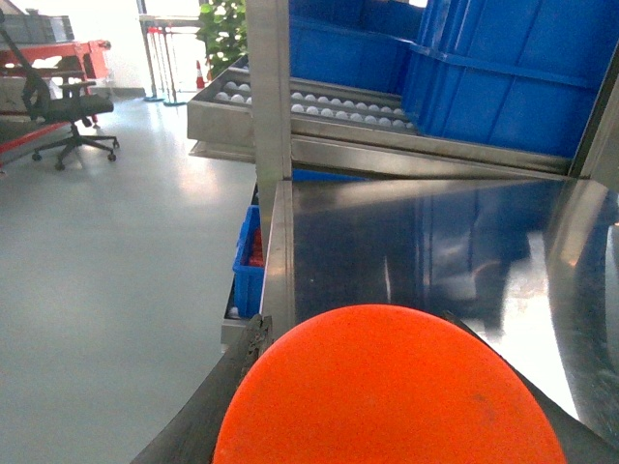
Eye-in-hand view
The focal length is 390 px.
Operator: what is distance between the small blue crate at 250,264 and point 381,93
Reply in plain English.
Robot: Close to 63.8 centimetres.
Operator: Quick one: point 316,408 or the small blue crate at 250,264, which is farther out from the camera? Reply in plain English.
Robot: The small blue crate at 250,264, it's more distant.
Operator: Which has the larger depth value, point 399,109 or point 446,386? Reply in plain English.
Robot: I think point 399,109.
